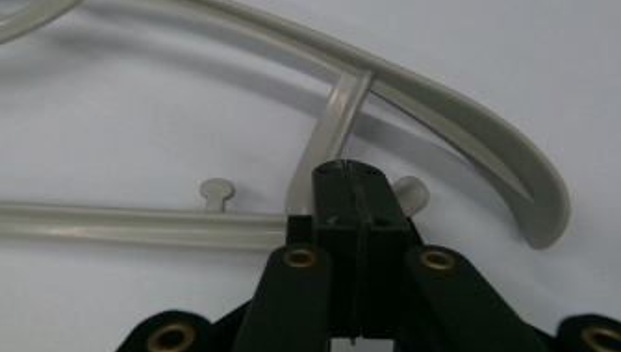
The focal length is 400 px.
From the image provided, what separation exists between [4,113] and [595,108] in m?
0.211

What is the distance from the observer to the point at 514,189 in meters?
0.102

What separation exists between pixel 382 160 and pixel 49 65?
0.434 ft

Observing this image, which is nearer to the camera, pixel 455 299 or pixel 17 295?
pixel 455 299

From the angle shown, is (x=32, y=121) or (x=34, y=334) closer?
(x=34, y=334)

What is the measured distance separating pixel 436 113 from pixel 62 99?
0.132m

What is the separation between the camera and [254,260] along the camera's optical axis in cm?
9.9

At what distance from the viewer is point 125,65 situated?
152 mm

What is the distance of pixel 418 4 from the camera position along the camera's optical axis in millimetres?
165

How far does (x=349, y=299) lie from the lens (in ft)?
0.252

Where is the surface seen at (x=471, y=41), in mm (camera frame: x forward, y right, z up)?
(155, 62, 52)

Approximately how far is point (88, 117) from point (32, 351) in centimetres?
7.6

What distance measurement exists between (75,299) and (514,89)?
15.8cm

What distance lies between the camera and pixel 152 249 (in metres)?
0.098

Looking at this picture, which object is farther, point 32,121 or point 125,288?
point 32,121

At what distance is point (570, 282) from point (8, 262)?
0.503 ft

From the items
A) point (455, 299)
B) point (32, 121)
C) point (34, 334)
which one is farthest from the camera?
point (32, 121)

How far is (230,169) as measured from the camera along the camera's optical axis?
0.435 feet

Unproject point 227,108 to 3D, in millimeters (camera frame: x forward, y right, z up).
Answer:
(143, -30, 24)

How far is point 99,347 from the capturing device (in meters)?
0.109

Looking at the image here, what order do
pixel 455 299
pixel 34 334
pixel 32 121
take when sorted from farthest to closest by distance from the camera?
pixel 32 121 > pixel 34 334 > pixel 455 299

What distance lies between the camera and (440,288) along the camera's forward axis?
0.209 feet

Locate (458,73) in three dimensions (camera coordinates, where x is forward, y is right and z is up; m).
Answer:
(0.148, 0.055, 0.038)
